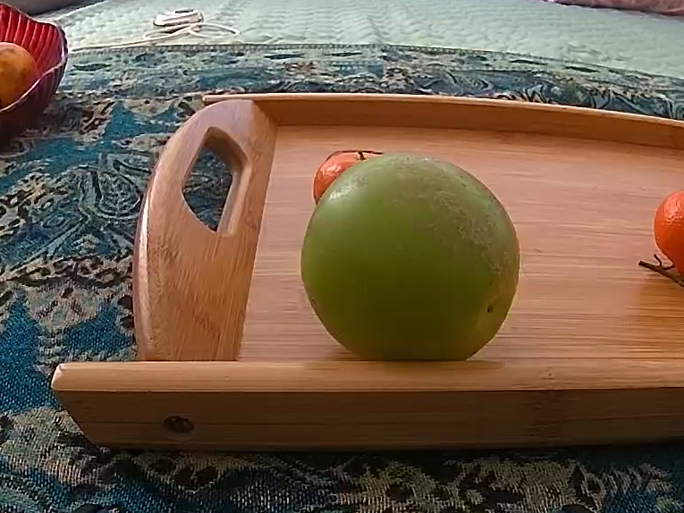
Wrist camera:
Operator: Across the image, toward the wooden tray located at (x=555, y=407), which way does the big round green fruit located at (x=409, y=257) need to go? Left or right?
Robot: right
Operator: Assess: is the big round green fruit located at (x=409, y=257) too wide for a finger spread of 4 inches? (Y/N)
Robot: N.
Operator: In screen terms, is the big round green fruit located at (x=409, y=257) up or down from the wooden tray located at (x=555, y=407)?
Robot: up
